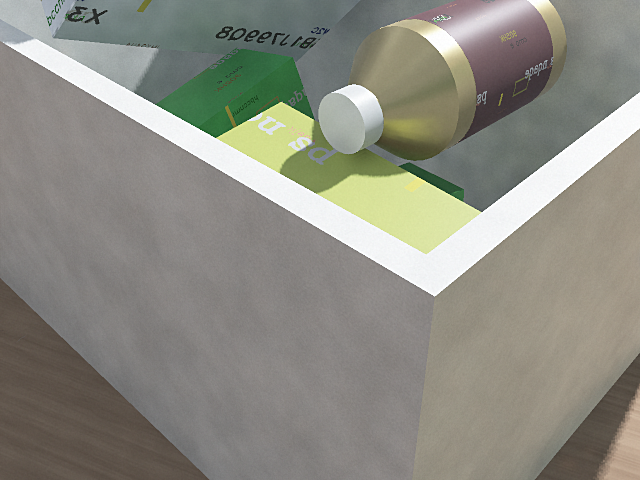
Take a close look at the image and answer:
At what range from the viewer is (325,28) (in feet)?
1.73

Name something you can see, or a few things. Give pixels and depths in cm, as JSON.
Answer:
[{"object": "bottle", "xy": [445, 76], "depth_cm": 33.7}]

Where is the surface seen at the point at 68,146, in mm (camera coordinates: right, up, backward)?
(-110, 41, -316)

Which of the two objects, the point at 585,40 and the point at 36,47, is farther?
the point at 585,40

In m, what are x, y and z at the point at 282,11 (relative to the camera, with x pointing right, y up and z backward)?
(-0.025, 0.153, -0.484)

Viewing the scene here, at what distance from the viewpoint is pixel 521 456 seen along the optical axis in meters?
0.34

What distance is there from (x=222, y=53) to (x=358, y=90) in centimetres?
20.4

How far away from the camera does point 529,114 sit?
0.48 meters

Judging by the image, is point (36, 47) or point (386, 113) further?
point (386, 113)

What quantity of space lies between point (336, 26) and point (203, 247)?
0.36 metres

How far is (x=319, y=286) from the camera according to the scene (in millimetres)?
224

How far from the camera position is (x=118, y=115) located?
0.877 ft

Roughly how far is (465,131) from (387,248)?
6.94 inches

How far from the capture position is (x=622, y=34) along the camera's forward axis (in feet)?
1.36

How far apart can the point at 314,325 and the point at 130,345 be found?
0.18 metres

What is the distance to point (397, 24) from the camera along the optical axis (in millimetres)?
352

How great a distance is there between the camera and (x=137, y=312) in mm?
352

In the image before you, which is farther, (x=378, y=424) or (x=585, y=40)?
(x=585, y=40)
